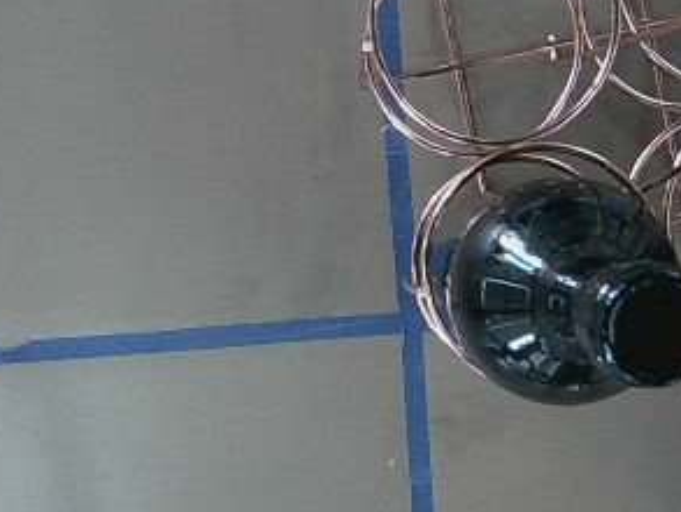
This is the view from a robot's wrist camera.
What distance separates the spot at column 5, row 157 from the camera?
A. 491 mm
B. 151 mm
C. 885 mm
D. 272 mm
A
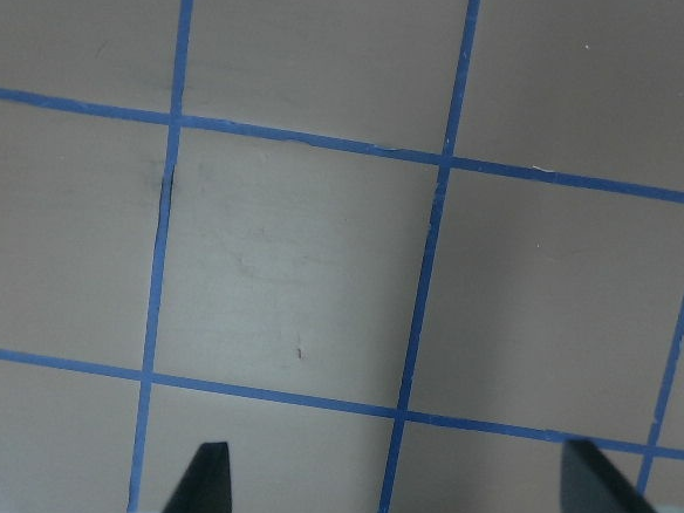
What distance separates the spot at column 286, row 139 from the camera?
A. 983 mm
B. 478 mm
B
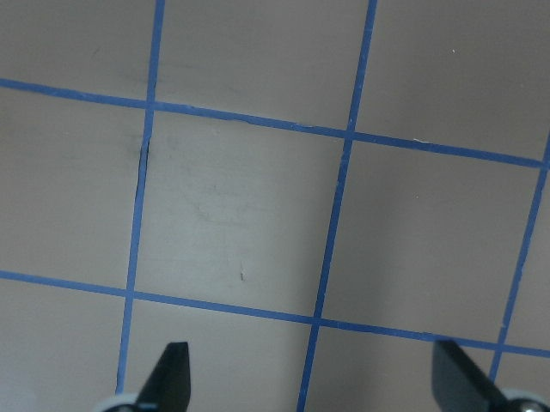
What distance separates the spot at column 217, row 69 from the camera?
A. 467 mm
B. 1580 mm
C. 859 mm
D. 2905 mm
A
